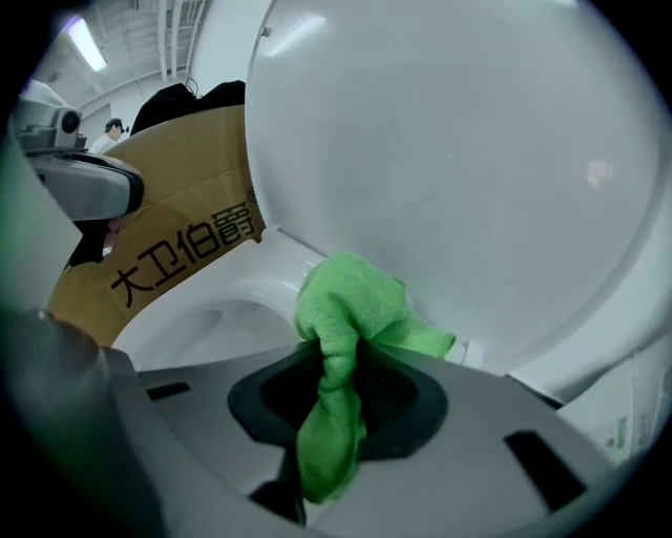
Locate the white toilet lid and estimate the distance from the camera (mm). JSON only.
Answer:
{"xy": [453, 158], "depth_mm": 58}

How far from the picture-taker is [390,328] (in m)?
0.106

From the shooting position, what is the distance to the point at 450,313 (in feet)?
0.312

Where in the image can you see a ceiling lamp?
[86, 45]

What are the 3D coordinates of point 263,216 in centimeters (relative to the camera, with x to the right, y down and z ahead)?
(-13.1, -8.3, 25.1)

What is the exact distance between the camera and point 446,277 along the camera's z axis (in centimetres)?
8.8

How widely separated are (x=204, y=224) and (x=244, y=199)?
0.098 meters

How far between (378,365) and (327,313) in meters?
0.044

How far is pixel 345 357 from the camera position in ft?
0.307

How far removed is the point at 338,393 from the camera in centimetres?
9.5

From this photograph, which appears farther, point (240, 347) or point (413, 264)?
point (240, 347)

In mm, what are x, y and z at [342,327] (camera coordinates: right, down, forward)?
(2, 40, 98)

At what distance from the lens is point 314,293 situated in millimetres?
106

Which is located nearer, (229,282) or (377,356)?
(377,356)

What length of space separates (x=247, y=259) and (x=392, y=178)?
214 mm

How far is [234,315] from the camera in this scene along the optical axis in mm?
243

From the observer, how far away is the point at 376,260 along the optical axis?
127 millimetres

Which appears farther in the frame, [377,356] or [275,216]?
[275,216]

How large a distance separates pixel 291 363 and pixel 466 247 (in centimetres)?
11.1
